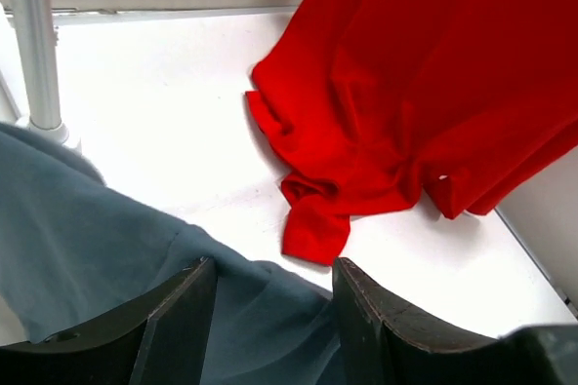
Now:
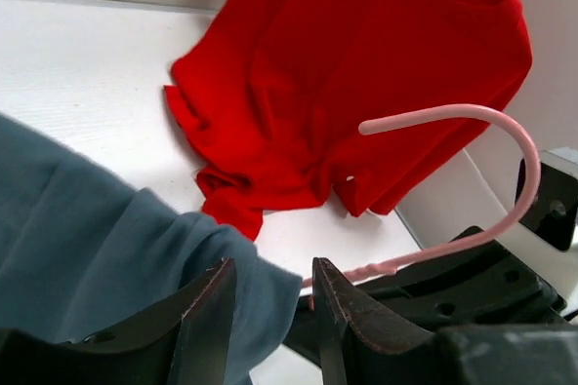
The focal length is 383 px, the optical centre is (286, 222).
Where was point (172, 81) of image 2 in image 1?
[253, 86]
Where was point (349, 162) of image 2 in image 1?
[442, 160]
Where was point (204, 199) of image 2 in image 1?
[289, 207]
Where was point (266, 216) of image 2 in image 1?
[353, 223]
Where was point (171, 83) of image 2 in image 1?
[252, 88]
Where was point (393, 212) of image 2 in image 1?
[492, 212]
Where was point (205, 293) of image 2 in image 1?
on the gripper
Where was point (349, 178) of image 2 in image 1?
[442, 177]
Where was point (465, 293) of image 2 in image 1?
moved
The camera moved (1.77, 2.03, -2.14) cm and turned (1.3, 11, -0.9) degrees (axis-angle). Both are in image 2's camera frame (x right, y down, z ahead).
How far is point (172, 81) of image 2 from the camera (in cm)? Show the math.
Same point in image 1: (253, 86)
Lens distortion: small
With the camera's turn undone = (253, 86) rotated by (-1.3, -11, 0.9) degrees = (179, 90)
Shift in y = 90 - 81 = 9 px, too small to triangulate
Estimated depth ≈ 54.7 cm
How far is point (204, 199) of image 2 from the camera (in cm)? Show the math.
Same point in image 1: (289, 207)
Lens distortion: small
With the camera's turn undone = (289, 207) rotated by (-1.3, -11, 0.9) degrees = (215, 215)
Shift in y = 215 - 199 = 16 px
Pixels from centre = 215 - 222 = -7 px
Depth = (focal length · move down - pixels from centre · move ahead) / shift = (383 · 2.03 - (-7) · (-2.14)) / 16 = (777.49 - 14.98) / 16 = 762.51 / 16 = 47.7 cm
